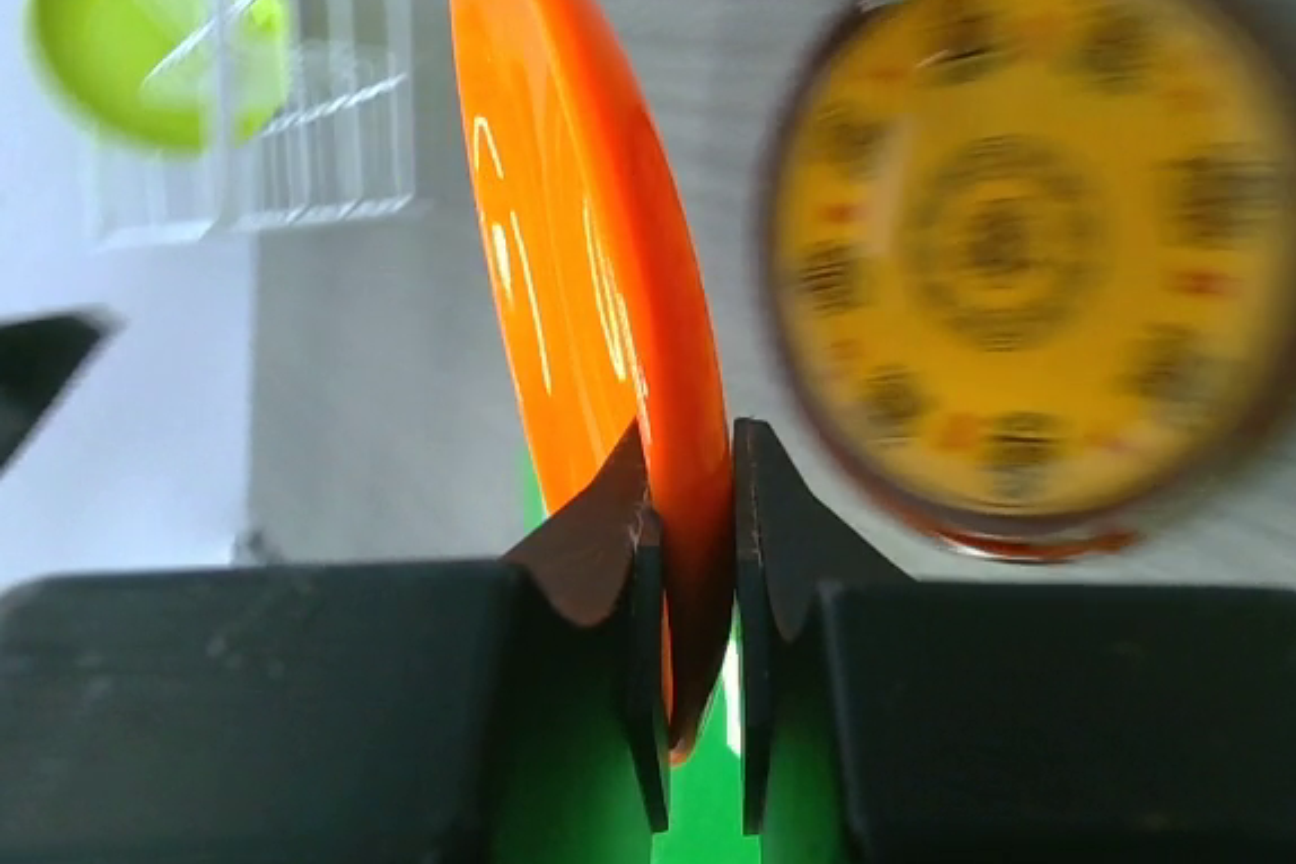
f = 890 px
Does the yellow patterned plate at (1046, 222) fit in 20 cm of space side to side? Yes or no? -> yes
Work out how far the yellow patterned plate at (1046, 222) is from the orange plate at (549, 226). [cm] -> ~11.8 cm
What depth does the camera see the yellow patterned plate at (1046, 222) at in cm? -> ~21.4 cm
